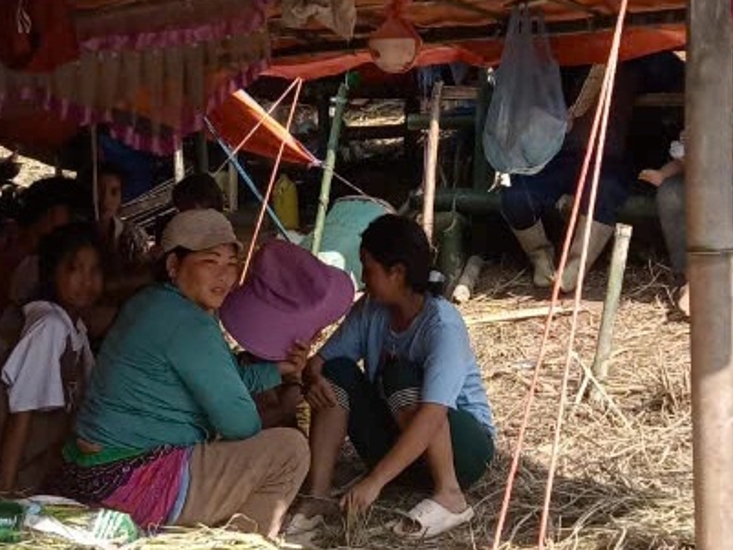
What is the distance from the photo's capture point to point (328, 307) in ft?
17.0

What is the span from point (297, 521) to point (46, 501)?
0.96 m

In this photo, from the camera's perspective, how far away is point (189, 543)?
418 centimetres

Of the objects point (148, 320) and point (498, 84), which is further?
point (498, 84)

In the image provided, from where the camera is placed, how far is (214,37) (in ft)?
17.1

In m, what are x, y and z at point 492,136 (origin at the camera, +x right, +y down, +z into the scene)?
(0.47, -0.52, 5.47)

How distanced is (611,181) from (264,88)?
12.0 feet

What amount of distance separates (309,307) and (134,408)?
3.06 ft

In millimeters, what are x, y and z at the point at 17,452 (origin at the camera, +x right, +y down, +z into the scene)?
(-1130, 574, 4573)

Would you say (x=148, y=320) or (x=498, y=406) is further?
(x=498, y=406)

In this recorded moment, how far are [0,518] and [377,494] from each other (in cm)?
138

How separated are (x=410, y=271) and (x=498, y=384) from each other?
207cm

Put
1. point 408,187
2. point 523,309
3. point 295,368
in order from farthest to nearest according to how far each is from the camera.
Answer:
point 408,187
point 523,309
point 295,368

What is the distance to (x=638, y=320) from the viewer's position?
7.46m

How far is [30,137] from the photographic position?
7.52 m

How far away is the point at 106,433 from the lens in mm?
4406

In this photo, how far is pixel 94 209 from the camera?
6548mm

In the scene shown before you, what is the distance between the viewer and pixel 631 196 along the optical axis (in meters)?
8.07

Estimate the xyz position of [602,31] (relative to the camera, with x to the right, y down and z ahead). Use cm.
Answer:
(95, -98, 589)

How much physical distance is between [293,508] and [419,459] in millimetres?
556

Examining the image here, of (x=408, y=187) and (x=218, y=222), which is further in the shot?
(x=408, y=187)

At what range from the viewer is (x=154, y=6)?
504 cm

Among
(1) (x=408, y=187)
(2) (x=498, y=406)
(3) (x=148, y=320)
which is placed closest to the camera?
(3) (x=148, y=320)
